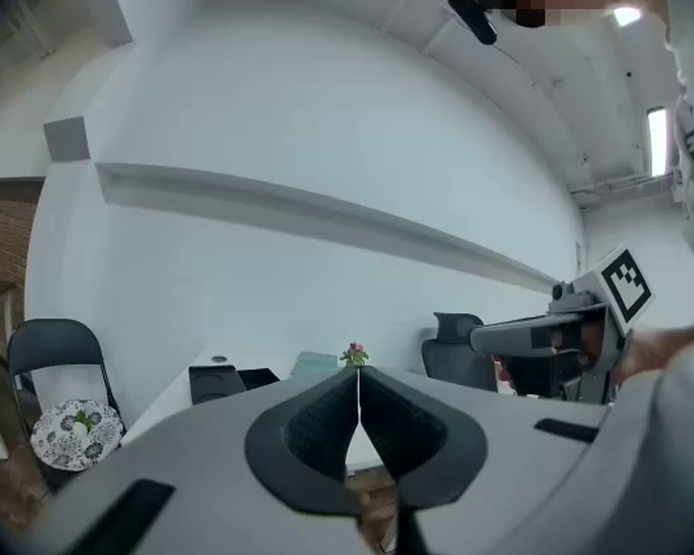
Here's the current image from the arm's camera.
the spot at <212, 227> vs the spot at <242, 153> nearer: spot at <242, 153>
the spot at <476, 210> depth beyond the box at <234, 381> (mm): 571
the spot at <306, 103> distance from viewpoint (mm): 700
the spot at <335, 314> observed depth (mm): 919
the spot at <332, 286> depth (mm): 911
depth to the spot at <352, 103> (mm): 768
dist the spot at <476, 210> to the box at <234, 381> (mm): 1412
